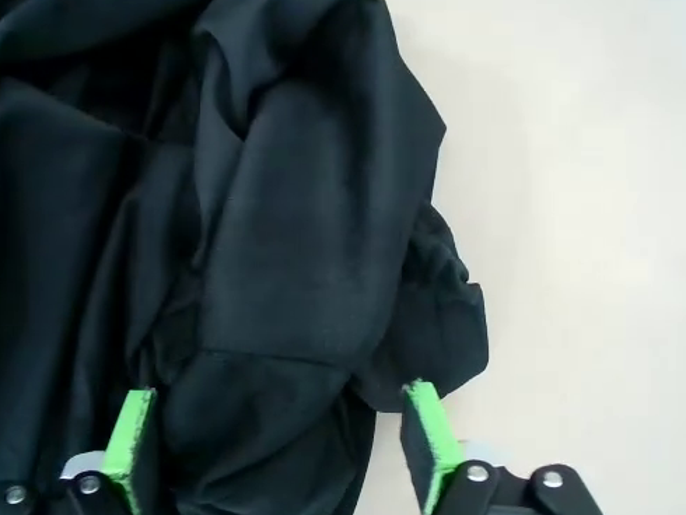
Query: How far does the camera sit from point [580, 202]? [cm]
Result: 24.4 cm, roughly.
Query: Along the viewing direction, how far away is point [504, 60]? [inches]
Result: 9.2 in, roughly.
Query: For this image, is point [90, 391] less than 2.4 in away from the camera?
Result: no
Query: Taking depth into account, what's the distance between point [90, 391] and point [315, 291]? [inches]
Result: Close to 3.1 in.
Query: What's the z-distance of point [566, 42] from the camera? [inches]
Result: Roughly 9.2 in from the viewpoint.
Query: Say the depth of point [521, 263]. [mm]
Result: 246 mm.
